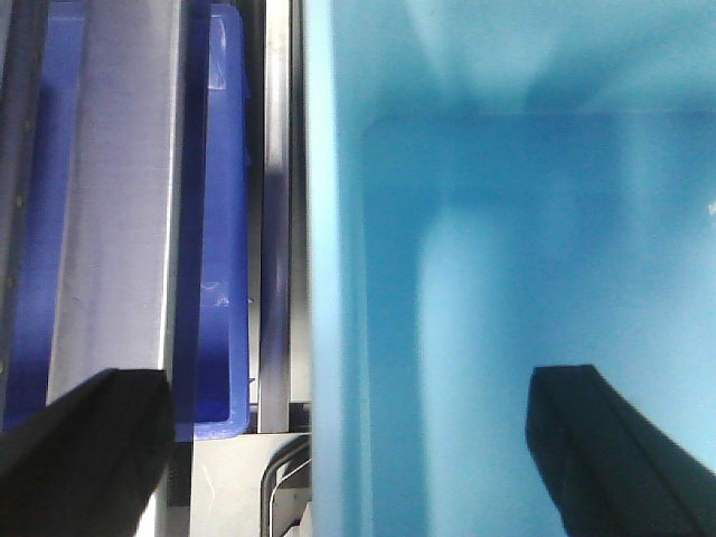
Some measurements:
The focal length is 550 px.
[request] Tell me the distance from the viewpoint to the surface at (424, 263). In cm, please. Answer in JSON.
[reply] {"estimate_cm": 19.8}
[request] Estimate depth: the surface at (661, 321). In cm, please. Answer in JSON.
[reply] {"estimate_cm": 19.2}
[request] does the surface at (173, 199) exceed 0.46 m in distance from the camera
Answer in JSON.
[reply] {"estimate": false}
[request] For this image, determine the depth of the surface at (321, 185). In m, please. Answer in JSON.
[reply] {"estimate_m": 0.120}
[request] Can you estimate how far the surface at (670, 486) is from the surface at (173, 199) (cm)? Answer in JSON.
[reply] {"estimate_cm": 16.8}
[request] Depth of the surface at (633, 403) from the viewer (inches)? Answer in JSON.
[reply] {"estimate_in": 7.5}
